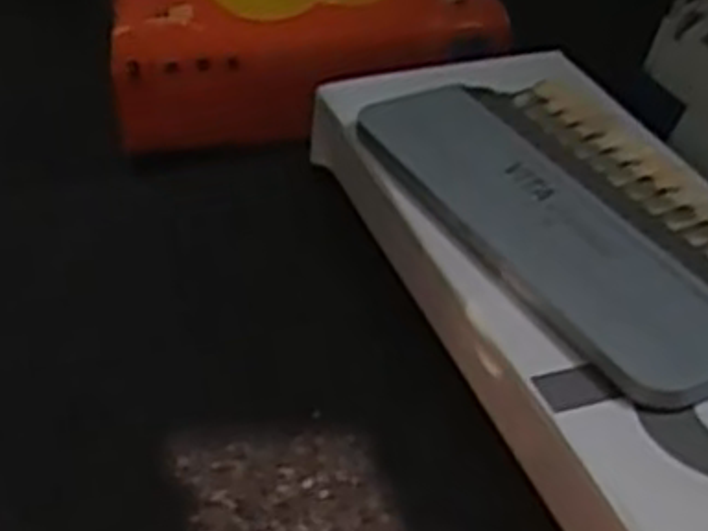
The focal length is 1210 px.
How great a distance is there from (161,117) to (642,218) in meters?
0.277

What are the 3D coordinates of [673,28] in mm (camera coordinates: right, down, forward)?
(100, -74, 376)

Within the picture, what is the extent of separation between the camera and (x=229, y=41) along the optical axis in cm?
52.9

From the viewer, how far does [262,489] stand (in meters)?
0.281

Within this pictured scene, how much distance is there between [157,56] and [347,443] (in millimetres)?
278

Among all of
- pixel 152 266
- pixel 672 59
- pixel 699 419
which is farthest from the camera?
pixel 152 266

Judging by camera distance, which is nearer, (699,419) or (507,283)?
(699,419)

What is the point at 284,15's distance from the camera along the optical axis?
53.6 centimetres

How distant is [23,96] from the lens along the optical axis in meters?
0.876

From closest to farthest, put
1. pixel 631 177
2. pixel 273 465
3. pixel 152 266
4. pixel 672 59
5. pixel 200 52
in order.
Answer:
pixel 273 465 → pixel 631 177 → pixel 672 59 → pixel 152 266 → pixel 200 52

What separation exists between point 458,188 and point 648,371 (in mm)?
86

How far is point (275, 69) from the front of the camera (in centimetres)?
52.9

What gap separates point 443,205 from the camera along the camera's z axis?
1.060 feet

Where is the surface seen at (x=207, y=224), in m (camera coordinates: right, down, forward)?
(-0.050, -0.014, 0.416)

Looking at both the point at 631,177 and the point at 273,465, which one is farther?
the point at 631,177

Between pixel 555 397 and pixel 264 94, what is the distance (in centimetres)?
29.9

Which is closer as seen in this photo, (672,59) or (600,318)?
(600,318)

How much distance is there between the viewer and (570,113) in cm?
35.9

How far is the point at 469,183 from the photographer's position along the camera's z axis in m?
0.330

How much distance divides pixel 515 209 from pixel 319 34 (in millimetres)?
231

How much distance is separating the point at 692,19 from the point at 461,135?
0.084 metres

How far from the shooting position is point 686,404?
0.262 metres

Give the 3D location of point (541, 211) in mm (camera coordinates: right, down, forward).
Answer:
(49, -14, 318)
